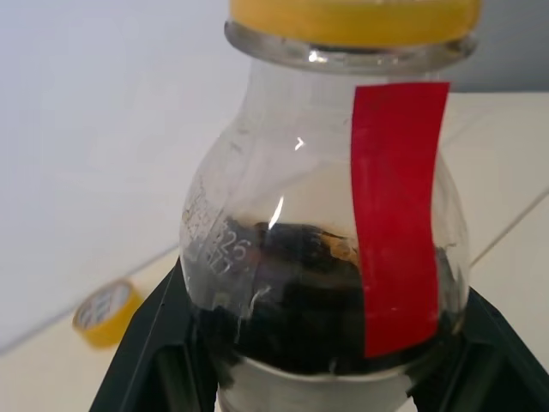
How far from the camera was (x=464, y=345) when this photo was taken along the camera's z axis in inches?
2.57

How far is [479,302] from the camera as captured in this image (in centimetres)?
7.6

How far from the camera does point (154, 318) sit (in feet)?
0.218

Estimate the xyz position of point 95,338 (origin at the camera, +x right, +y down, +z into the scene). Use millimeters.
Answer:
(-225, 167, 427)

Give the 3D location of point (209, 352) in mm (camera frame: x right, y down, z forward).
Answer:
(-13, 29, 67)

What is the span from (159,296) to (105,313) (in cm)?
42.1

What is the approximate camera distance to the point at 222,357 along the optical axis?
65mm

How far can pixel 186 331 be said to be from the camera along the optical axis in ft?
0.205

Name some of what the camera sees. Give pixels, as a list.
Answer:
- red strip [400,215]
- little dark drink [317,295]

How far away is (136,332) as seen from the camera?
0.210ft

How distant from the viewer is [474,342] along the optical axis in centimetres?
6.4

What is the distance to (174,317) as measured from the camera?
65mm
